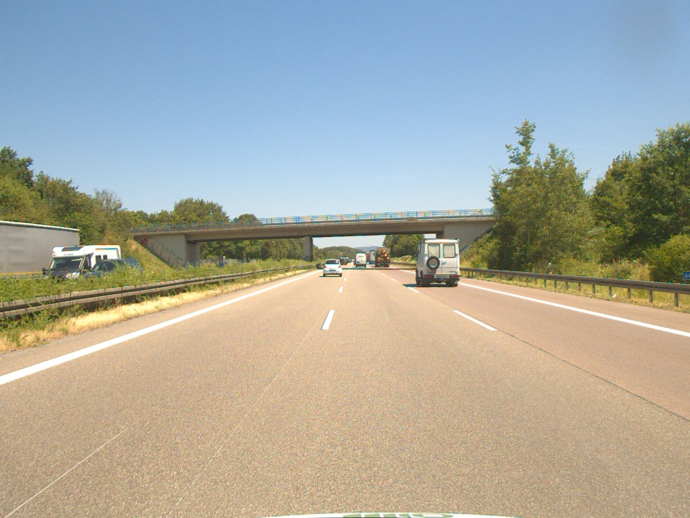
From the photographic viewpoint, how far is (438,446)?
5705 mm

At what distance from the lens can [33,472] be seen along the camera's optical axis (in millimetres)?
5128

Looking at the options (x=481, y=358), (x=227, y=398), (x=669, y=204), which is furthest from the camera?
(x=669, y=204)

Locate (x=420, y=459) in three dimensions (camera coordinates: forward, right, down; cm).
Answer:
(535, 58, 147)

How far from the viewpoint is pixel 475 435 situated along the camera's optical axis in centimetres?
607

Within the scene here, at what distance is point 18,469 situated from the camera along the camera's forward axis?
514 cm

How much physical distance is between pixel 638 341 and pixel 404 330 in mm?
4693

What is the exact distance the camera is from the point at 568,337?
13666 mm

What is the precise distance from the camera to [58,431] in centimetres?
629

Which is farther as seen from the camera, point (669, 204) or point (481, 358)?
point (669, 204)

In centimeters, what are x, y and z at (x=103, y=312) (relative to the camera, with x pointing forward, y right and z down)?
(1844, -633, 133)

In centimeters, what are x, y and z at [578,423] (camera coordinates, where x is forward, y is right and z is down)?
(654, 221, 148)

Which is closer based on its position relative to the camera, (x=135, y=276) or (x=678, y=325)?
(x=678, y=325)

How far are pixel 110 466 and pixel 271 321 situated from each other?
12.0 meters

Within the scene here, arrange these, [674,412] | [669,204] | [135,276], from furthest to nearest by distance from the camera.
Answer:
[669,204] → [135,276] → [674,412]

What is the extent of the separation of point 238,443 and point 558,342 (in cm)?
847

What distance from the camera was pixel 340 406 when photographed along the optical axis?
7225 millimetres

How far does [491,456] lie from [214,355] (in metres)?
6.68

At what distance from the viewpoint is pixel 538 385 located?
331 inches

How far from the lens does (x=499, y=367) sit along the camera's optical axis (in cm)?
998

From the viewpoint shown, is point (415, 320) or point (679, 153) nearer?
point (415, 320)

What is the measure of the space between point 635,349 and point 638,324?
487 centimetres

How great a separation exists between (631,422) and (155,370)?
6246 mm
